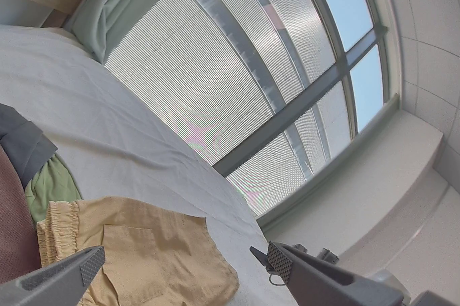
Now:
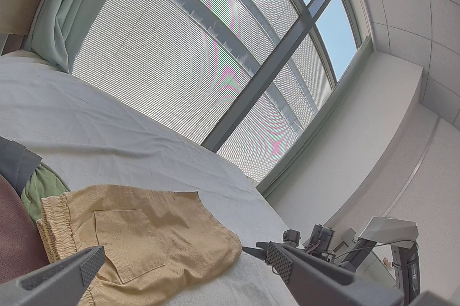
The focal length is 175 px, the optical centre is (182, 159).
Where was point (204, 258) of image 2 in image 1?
[203, 291]
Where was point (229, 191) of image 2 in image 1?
[233, 221]
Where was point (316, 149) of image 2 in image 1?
[324, 196]
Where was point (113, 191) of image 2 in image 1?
[128, 205]
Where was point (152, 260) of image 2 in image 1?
[152, 287]
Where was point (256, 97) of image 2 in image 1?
[275, 134]
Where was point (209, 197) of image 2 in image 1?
[214, 225]
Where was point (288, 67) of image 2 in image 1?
[312, 109]
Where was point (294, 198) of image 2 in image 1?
[291, 239]
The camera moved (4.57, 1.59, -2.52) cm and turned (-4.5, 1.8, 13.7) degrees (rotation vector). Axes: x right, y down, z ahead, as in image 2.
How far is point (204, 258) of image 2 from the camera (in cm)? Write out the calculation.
Same point in image 1: (203, 291)
Lens distortion: too large to triangulate
Estimated depth ≈ 35.7 cm
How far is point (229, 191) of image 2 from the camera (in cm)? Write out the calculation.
Same point in image 1: (233, 221)
Lens distortion: small
Without the rotation = (233, 221) rotated by (4.5, -1.8, -13.7) degrees = (237, 193)
Parallax in x = 237 - 229 = 8 px, too small to triangulate
Estimated depth ≈ 91.9 cm
